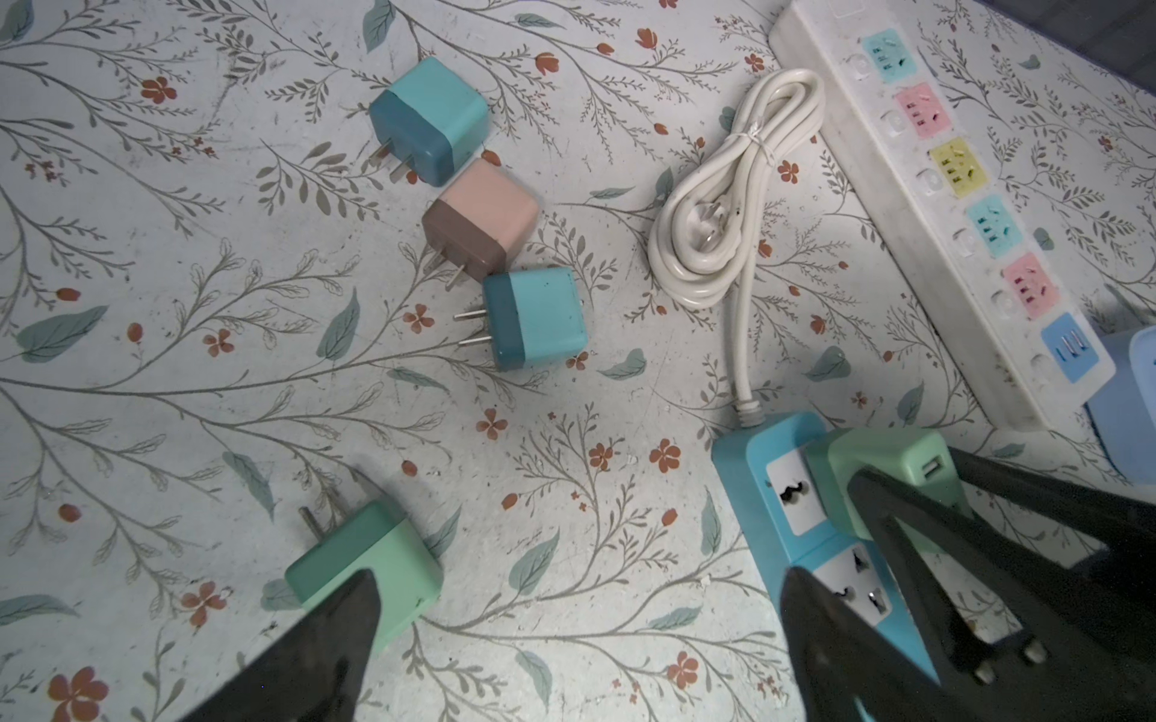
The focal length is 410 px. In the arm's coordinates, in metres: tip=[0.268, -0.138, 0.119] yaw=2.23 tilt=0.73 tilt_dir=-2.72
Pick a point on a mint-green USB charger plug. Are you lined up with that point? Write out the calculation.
Mint-green USB charger plug: at (375, 543)
Going straight down, the gripper lands at: (529, 530)
Error right in the picture ~ -0.063 m
Error up in the picture ~ 0.002 m
Picture right, in the arm's axes = (cos(yaw), sin(yaw)) = (cos(2.23), sin(2.23)) = (-0.612, 0.790)
Picture up, in the arm's axes = (-sin(yaw), cos(yaw)) = (-0.790, -0.612)
Move = error right * picture right + error up * picture up = -0.063 * (-0.612, 0.790) + 0.002 * (-0.790, -0.612) = (0.037, -0.051) m
New position = tip + move = (0.268, -0.138) + (0.037, -0.051) = (0.305, -0.189) m
Distance to move = sqrt(0.037**2 + (-0.051)**2) = 0.063 m
Lined up (within 0.02 m)? 0.063 >= 0.02, so no
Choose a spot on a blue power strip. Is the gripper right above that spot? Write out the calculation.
Blue power strip: at (760, 464)
Going straight down, the gripper lands at: (529, 530)
Error right in the picture ~ 0.107 m
Error up in the picture ~ 0.029 m
Picture right, in the arm's axes = (cos(yaw), sin(yaw)) = (cos(2.23), sin(2.23)) = (-0.612, 0.790)
Picture up, in the arm's axes = (-sin(yaw), cos(yaw)) = (-0.790, -0.612)
Move = error right * picture right + error up * picture up = 0.107 * (-0.612, 0.790) + 0.029 * (-0.790, -0.612) = (-0.088, 0.067) m
New position = tip + move = (0.268, -0.138) + (-0.088, 0.067) = (0.180, -0.071) m
Distance to move = sqrt((-0.088)**2 + 0.067**2) = 0.111 m
Lined up (within 0.02 m)? 0.111 >= 0.02, so no
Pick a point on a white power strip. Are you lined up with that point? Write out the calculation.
White power strip: at (1029, 354)
Going straight down, the gripper lands at: (529, 530)
Error right in the picture ~ 0.298 m
Error up in the picture ~ 0.087 m
Picture right, in the arm's axes = (cos(yaw), sin(yaw)) = (cos(2.23), sin(2.23)) = (-0.612, 0.790)
Picture up, in the arm's axes = (-sin(yaw), cos(yaw)) = (-0.790, -0.612)
Move = error right * picture right + error up * picture up = 0.298 * (-0.612, 0.790) + 0.087 * (-0.790, -0.612) = (-0.251, 0.182) m
New position = tip + move = (0.268, -0.138) + (-0.251, 0.182) = (0.017, 0.044) m
Distance to move = sqrt((-0.251)**2 + 0.182**2) = 0.310 m
Lined up (within 0.02 m)? 0.310 >= 0.02, so no
